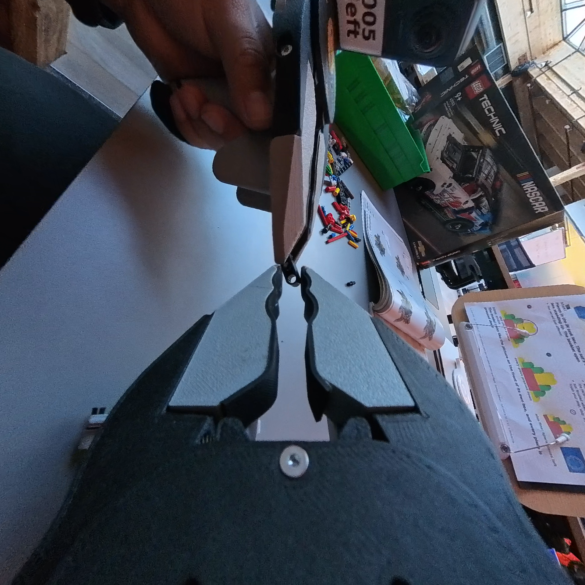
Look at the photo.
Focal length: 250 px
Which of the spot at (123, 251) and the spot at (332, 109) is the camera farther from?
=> the spot at (332, 109)
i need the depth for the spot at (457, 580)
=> 37 mm
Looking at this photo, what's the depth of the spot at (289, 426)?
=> 196 mm
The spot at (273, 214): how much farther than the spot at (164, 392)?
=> 67 mm
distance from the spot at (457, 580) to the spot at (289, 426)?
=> 174 mm
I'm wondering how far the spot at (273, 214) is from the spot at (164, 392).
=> 99 mm
